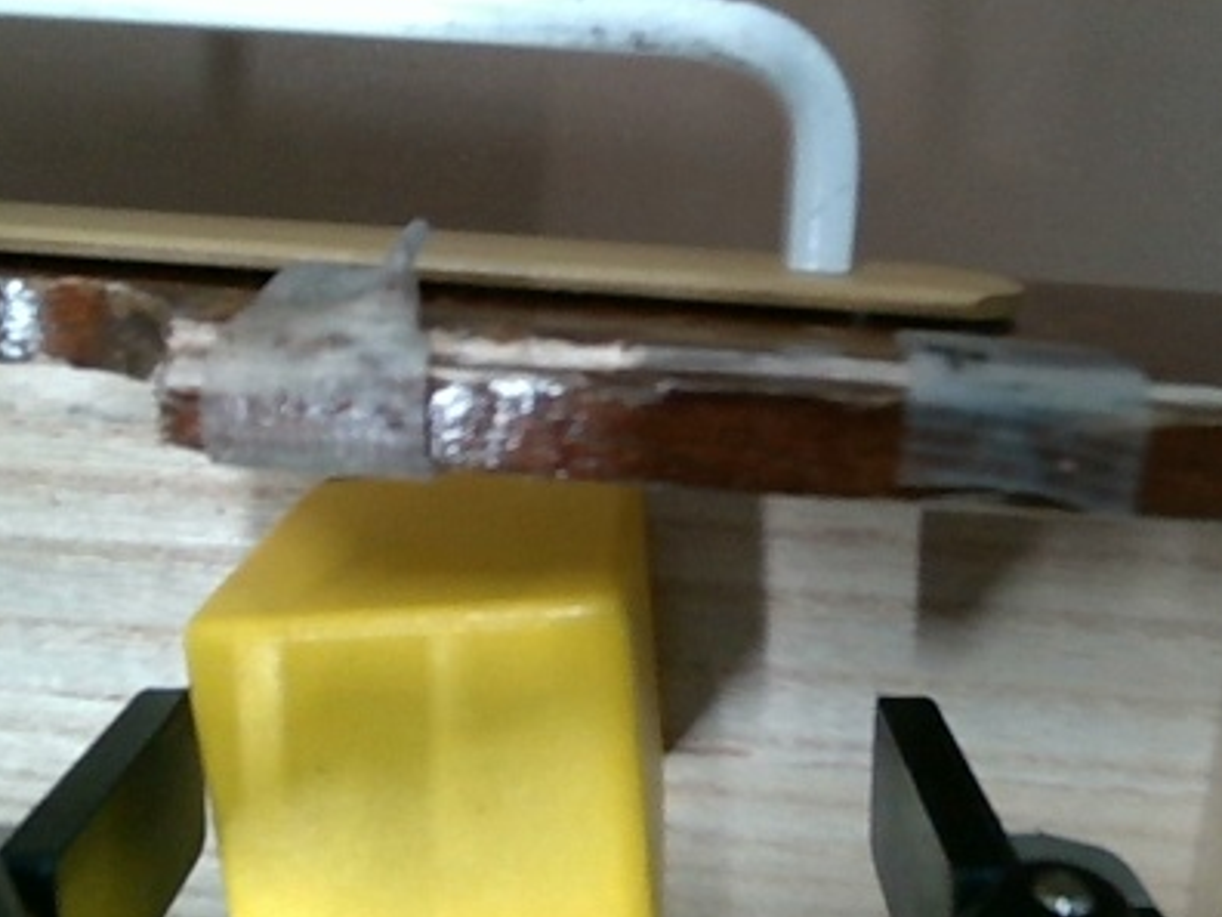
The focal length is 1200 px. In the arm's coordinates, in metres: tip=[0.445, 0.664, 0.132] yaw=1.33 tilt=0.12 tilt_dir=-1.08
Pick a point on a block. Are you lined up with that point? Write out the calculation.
Block: at (436, 788)
Going straight down, the gripper lands at: (549, 729)
Offset right in the picture ≈ -0.007 m
Offset up in the picture ≈ 0.013 m, ignoring height (the point only appears below the landing spot because of the viewpoint)
Picture right, in the arm's axes = (cos(yaw), sin(yaw)) = (cos(1.33), sin(1.33)) = (0.238, 0.971)
Picture up, in the arm's axes = (-sin(yaw), cos(yaw)) = (-0.971, 0.238)
Move = offset right · picture right + offset up · picture up = -0.007 · (0.238, 0.971) + 0.013 · (-0.971, 0.238) = (-0.014, -0.004) m
Target = tip + move = (0.445, 0.664) + (-0.014, -0.004) = (0.431, 0.660) m
Distance to move = √((-0.014)² + (-0.004)²) = 0.015 m
Lined up (within 0.02 m)? 0.015 < 0.02, so yes
